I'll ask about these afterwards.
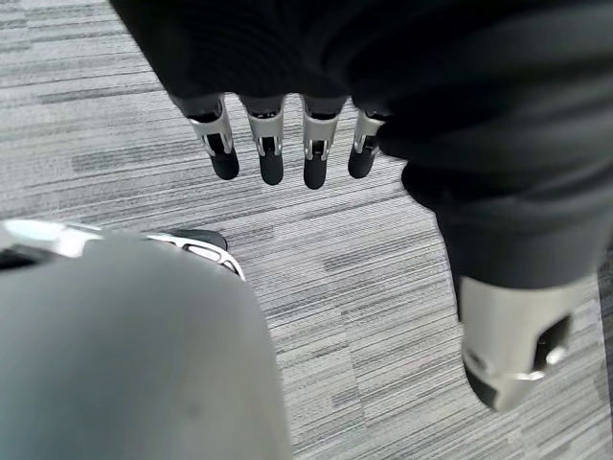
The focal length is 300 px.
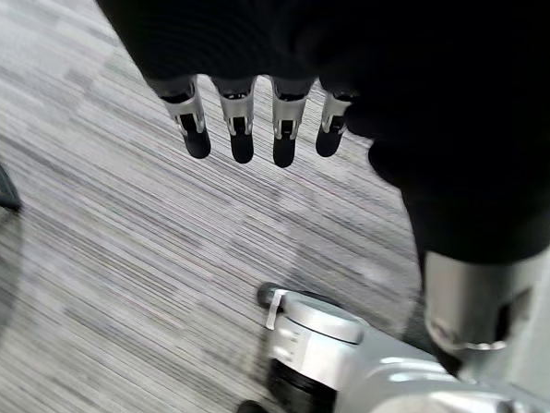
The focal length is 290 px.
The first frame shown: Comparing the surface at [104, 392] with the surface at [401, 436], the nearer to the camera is the surface at [104, 392].
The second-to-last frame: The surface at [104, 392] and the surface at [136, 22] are 12.2 centimetres apart.
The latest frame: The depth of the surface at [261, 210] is 62.5 centimetres.
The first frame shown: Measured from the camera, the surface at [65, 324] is 12.5 centimetres away.
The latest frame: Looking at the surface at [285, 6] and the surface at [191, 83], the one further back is the surface at [191, 83].
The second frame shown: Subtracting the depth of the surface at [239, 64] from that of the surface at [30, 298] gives 52.1 centimetres.
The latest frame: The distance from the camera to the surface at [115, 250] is 61.5 centimetres.
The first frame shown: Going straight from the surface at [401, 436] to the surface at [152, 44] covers 88.5 centimetres.
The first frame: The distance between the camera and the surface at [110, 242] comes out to 17.0 centimetres.
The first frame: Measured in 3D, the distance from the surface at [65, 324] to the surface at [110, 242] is 5.8 centimetres.
